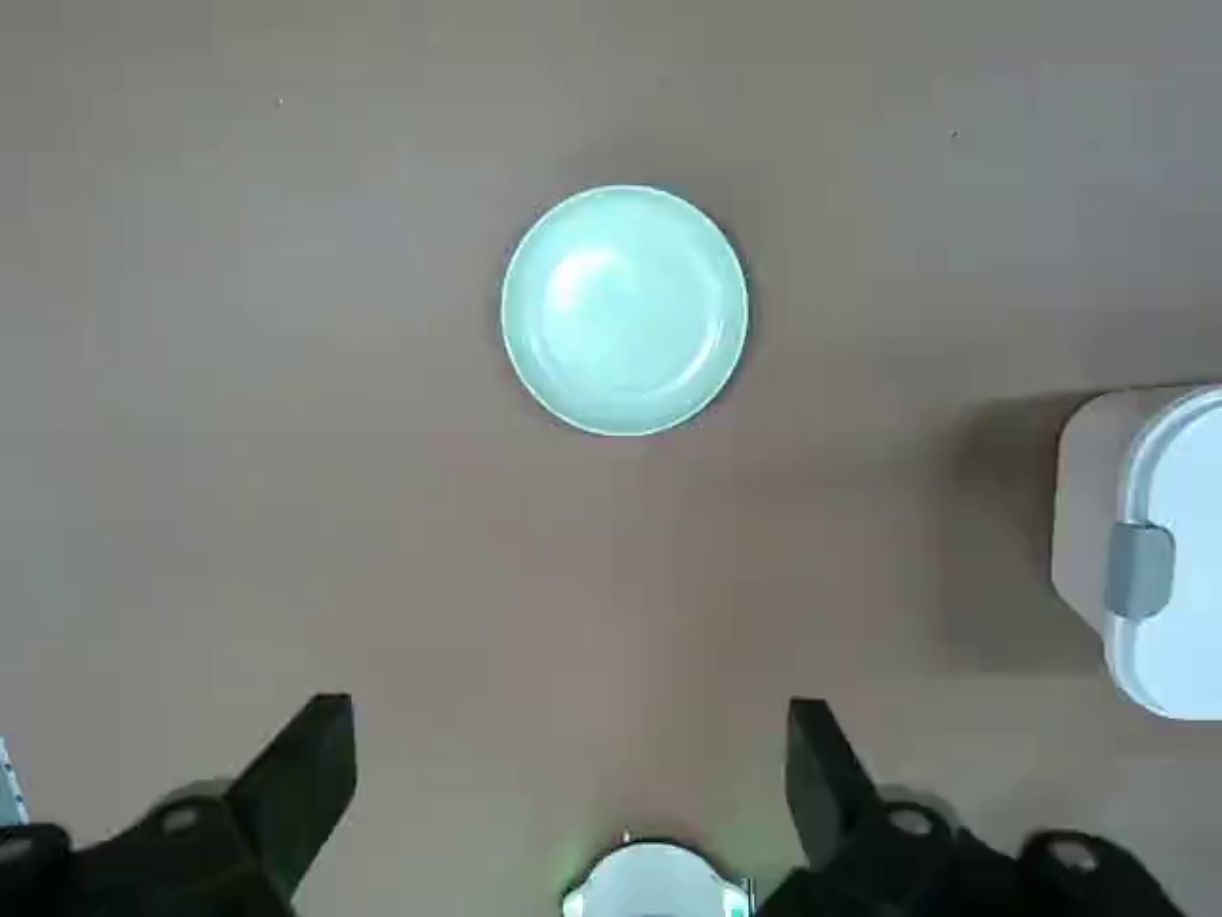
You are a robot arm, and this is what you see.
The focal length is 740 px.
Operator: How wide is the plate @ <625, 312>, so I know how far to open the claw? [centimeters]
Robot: 20.0
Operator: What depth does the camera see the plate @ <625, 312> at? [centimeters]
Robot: 61.7
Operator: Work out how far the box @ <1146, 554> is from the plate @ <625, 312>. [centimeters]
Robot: 41.3
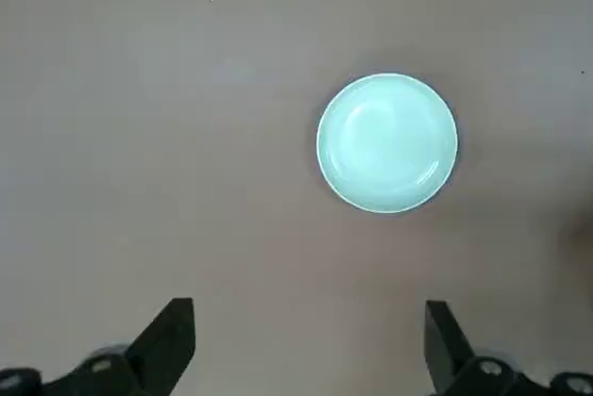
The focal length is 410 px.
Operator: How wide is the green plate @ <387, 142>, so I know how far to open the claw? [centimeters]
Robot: 20.5
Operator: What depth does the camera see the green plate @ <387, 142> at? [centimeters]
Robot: 60.8
